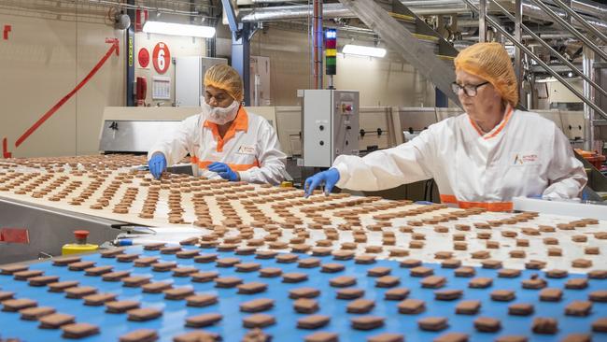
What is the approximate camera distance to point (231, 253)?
2.23 metres

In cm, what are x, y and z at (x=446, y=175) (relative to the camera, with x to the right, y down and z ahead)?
(71, 2, 389)

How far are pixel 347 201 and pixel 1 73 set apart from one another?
20.7ft

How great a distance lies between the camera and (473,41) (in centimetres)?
1505

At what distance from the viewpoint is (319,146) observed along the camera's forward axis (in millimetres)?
6008

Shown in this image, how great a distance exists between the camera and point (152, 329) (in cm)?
145

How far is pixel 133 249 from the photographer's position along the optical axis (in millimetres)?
2312

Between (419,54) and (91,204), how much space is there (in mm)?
3342

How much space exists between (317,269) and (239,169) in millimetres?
3210

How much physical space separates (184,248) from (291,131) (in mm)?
4321

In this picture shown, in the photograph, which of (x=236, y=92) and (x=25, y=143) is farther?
(x=25, y=143)

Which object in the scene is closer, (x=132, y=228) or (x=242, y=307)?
(x=242, y=307)

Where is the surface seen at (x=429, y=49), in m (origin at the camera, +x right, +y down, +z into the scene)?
(0.97, -0.94, 6.08)

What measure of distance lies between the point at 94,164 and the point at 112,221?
2877 millimetres

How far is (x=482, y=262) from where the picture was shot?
6.71 feet

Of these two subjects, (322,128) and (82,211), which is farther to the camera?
(322,128)

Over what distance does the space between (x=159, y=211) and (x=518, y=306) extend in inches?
76.6

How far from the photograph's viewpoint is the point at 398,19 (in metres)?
6.64

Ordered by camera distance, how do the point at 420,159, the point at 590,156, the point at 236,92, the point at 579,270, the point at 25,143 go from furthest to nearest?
1. the point at 25,143
2. the point at 590,156
3. the point at 236,92
4. the point at 420,159
5. the point at 579,270

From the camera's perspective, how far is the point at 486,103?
3713 mm

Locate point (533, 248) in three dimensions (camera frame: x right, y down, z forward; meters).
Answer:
(0.67, 0.22, 2.30)

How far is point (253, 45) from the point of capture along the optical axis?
12.2m

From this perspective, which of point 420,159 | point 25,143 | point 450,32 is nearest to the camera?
point 420,159
